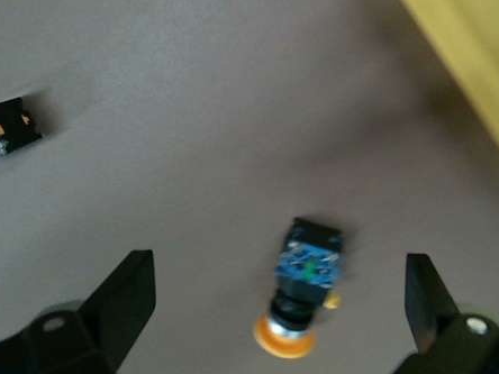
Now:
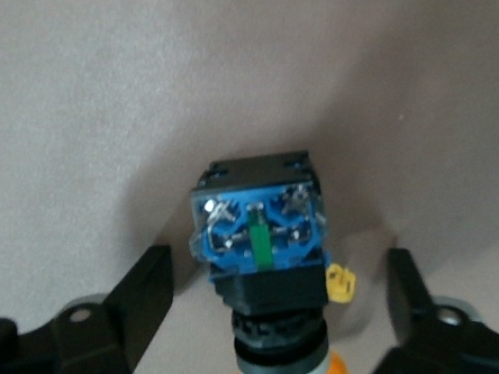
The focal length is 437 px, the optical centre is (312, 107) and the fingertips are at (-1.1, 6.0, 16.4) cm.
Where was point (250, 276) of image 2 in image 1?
[296, 281]
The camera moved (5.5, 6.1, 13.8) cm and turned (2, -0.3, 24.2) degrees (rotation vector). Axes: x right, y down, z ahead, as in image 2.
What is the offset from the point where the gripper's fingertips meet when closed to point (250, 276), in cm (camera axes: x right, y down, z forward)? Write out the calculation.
Same point in image 1: (296, 281)
Lens distortion: small
With the camera's turn undone = (296, 281) rotated by (-2, 0.3, -24.2) degrees = (375, 289)
Shift in x = 375 − 250 = 125 px
Pixels from centre = 375 − 312 = 63 px
Depth = (focal length × move right − pixels from centre × move ahead) / shift = (437 × 5.5 − 63 × 13.8) / 125 = (2403.5 − 869.4) / 125 = 1534.1 / 125 = 12.3 cm
Right of the camera = (x − centre x) × depth / focal length = (250 − 312) × 12.3 / 437 = -1.7 cm
Down from the camera = (y − centre y) × depth / focal length = (276 − 107) × 12.3 / 437 = 4.8 cm
Offset = (right, down, depth) − fingertips = (-1.7, 4.8, 12.3) − (-1.1, 6.0, 16.4) = (-0.6, -1.2, -4.1) cm
Between the fingers? maybe
